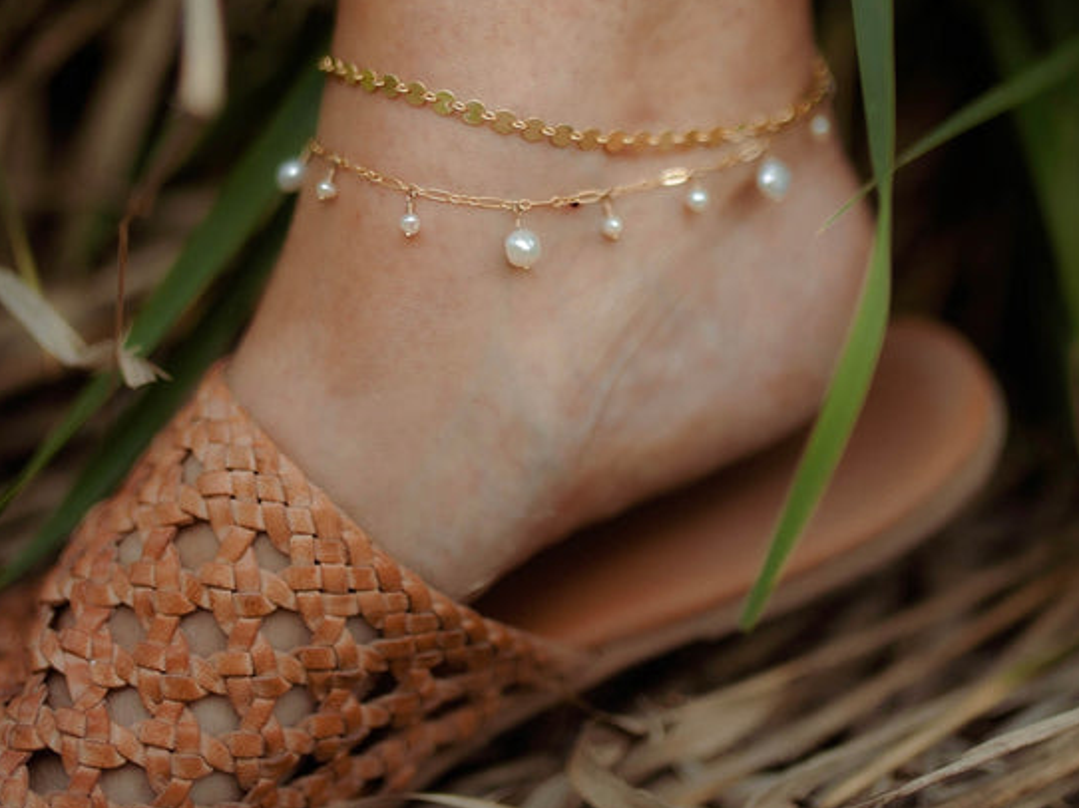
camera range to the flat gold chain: 29 centimetres
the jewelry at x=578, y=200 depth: 29 centimetres
